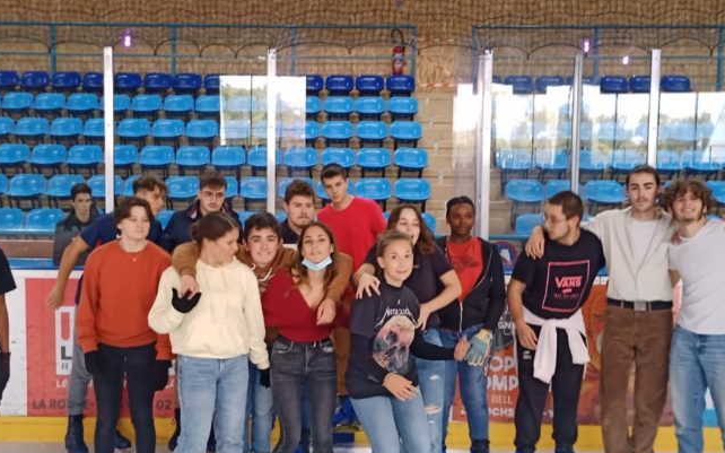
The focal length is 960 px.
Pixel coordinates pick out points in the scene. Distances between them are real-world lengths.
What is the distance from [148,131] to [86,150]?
2.29 feet

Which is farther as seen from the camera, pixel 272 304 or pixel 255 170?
pixel 255 170

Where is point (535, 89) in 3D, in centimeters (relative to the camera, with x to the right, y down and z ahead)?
(119, -94, 662)

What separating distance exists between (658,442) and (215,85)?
6.19 m

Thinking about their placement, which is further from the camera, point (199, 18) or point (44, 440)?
point (199, 18)

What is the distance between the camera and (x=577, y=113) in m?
6.60

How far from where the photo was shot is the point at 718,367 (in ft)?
15.3

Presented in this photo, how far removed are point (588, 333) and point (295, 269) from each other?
8.24ft

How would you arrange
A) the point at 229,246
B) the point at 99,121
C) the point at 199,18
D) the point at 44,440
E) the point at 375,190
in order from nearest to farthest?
1. the point at 229,246
2. the point at 44,440
3. the point at 375,190
4. the point at 99,121
5. the point at 199,18

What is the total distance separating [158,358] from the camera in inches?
180

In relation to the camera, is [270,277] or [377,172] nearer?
[270,277]

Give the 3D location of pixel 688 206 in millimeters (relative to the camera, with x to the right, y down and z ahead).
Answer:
(1602, -99, 4748)

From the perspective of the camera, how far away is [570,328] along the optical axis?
16.8 feet

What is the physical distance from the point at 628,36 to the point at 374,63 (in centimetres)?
357

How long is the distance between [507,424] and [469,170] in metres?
1.70

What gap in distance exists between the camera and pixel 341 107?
1018 centimetres

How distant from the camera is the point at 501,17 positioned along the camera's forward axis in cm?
1305

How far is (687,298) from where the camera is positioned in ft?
15.7

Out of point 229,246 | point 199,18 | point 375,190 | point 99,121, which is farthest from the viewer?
point 199,18

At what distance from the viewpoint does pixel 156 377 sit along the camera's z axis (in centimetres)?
459

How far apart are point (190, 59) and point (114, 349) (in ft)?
26.2

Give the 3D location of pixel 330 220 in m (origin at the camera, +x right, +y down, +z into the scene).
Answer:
(-0.19, -0.03, 5.61)

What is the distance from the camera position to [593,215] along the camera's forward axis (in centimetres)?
662
